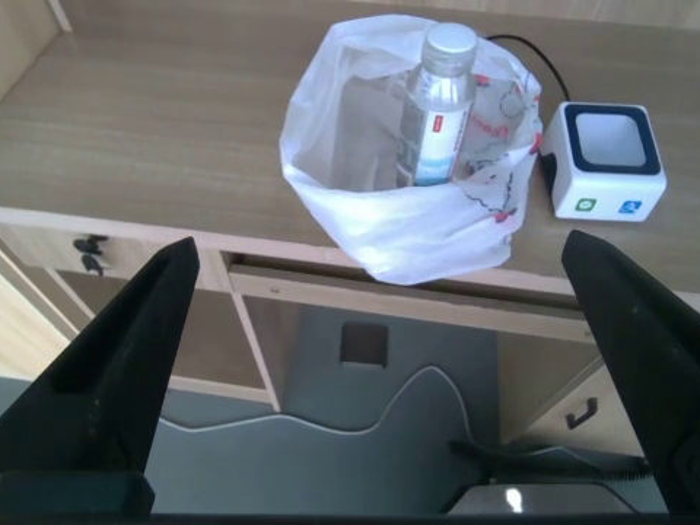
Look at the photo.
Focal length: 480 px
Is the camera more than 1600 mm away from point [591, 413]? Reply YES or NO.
NO
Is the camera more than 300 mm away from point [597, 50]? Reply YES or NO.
YES
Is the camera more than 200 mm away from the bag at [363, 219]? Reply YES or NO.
YES
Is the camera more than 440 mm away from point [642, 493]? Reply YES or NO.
YES
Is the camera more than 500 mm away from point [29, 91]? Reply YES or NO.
YES
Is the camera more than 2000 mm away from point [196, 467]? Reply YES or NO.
NO
